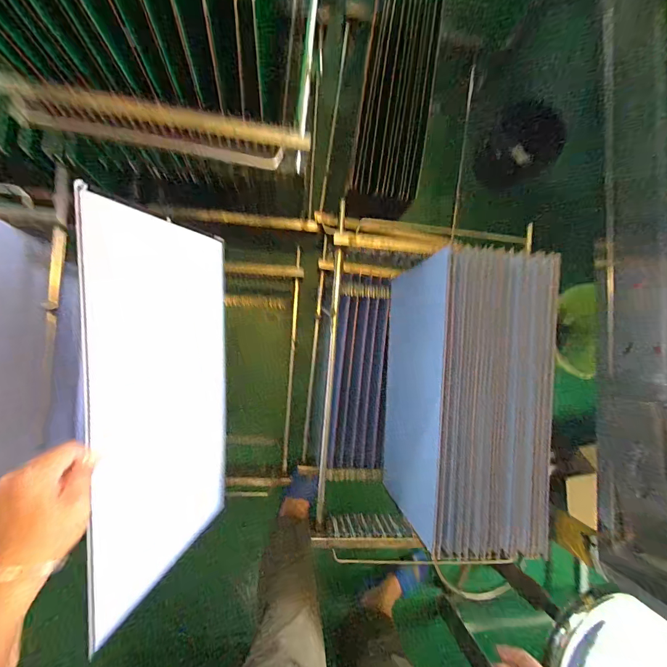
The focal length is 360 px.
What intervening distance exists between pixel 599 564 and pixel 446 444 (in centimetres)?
32.9

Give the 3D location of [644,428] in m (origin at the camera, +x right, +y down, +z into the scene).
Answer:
(0.472, 0.144, 0.544)

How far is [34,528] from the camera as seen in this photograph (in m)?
0.307

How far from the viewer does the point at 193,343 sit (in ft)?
2.051

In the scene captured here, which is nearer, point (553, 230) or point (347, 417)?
point (553, 230)

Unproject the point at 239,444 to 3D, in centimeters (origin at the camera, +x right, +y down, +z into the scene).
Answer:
(-24.7, 29.2, 94.2)

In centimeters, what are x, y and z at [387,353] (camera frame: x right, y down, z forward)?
(13.3, 4.9, 88.4)

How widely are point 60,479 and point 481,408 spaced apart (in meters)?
0.570

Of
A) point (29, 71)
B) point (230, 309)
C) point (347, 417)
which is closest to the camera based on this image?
point (29, 71)

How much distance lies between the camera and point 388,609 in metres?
1.044

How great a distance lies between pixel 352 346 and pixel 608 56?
69.5 cm

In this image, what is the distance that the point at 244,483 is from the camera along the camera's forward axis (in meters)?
0.908

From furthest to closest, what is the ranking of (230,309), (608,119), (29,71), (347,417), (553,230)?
(230,309) > (347,417) > (553,230) > (608,119) > (29,71)

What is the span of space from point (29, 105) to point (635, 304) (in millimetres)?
911

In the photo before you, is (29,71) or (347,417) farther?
(347,417)

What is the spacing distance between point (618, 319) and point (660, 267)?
11.2 cm

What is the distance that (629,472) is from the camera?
0.572 m

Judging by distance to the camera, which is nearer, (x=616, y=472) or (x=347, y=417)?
(x=616, y=472)

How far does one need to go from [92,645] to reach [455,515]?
49.1 centimetres

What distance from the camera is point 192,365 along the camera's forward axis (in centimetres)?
62.9

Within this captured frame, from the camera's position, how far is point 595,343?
2.070 ft

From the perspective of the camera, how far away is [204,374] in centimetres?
64.2

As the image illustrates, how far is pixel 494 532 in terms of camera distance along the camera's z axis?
58.7 cm
